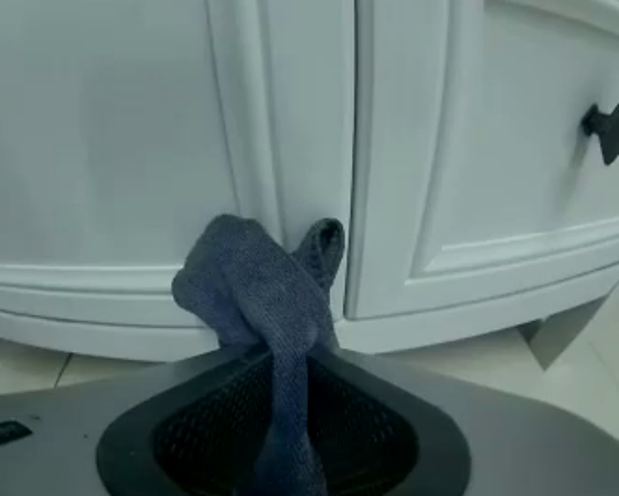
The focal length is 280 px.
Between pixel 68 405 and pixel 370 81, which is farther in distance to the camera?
pixel 370 81

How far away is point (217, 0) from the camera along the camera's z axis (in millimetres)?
68

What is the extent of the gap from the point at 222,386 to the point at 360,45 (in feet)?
0.374

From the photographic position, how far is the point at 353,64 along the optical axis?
0.276ft

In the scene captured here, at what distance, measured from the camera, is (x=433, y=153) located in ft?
0.355

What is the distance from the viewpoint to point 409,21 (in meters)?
0.074

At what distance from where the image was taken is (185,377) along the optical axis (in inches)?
2.91

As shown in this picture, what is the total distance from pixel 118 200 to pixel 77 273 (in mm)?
72

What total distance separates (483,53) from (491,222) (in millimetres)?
90

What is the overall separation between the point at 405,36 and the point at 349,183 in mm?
61

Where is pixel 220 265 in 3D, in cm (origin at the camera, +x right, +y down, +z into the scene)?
(-3.7, 0.8, 11.5)

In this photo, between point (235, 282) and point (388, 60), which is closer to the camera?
point (388, 60)

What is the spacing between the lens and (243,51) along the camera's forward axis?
0.079 m

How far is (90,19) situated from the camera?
0.064 metres

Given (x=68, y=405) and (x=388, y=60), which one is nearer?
(x=68, y=405)

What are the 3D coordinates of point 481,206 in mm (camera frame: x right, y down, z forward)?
(89, -19, 133)

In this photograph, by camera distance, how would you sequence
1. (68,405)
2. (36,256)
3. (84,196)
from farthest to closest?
(36,256), (84,196), (68,405)

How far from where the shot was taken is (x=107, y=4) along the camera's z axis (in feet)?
0.203

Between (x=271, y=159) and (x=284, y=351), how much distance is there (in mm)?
74

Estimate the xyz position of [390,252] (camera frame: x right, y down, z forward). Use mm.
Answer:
(41, 3, 142)

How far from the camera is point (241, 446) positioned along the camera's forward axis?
0.275 feet

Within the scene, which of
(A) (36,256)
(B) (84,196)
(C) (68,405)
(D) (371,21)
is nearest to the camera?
(C) (68,405)

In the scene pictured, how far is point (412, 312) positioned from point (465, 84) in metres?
0.134
